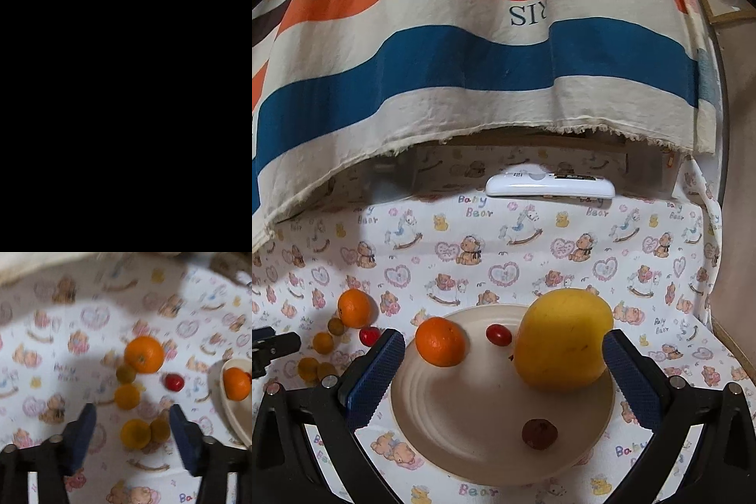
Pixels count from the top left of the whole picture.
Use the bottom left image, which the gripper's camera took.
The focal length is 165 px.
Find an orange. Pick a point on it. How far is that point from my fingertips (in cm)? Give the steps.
Where the fingertips would meet: at (130, 407), depth ≈ 13.1 cm
Orange: at (144, 354), depth ≈ 19.8 cm
Ahead = object depth - fingertip depth = 19.8 - 13.1 = 6.7 cm
Right of the fingertips ≈ 1.7 cm
Down from the fingertips ≈ -4.7 cm
Total distance = √(ahead² + right² + down²) = √(6.7² + 1.7² + (-4.7)²) = 8.4 cm
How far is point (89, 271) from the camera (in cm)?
15.4
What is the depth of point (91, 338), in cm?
21.7
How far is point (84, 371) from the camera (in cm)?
20.9
